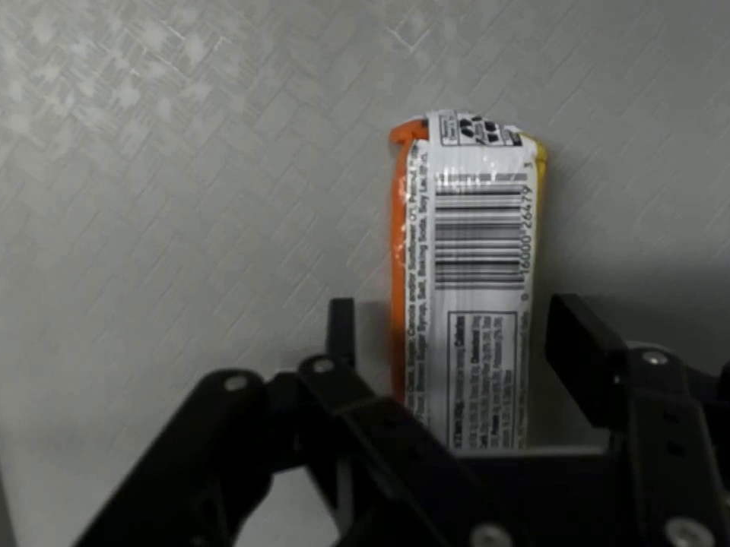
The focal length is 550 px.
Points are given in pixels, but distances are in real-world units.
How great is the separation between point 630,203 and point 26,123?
0.195m

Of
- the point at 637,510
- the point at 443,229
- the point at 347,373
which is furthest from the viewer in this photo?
the point at 443,229

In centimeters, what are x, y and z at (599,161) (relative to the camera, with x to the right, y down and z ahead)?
(7.4, -3.5, 17.6)

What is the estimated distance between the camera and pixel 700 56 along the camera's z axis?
0.170m

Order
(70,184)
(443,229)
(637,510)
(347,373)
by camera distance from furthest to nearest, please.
(70,184), (443,229), (347,373), (637,510)

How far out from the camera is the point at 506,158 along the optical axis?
15.1 cm

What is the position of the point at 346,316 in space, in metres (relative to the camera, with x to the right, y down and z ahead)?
(-0.005, 0.011, 0.148)

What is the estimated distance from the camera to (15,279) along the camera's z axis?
18.4 centimetres

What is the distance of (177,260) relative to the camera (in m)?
0.182

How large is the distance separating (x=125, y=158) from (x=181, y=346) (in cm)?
6.5

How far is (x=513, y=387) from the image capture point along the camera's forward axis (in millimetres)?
158

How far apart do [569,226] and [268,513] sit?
0.142m

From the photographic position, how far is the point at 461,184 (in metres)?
0.151

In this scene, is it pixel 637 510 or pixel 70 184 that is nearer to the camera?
pixel 637 510

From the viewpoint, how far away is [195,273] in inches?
7.19

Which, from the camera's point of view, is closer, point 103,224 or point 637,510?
point 637,510

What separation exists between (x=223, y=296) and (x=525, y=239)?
9.8cm

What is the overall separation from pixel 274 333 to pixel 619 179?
0.122 meters

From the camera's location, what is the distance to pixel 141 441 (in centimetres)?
19.3

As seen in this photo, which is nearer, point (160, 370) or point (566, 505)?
point (566, 505)

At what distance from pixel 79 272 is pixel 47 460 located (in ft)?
0.228

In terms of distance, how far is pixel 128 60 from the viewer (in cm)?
17.2

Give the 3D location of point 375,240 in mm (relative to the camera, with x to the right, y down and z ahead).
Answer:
(3, -11, 180)
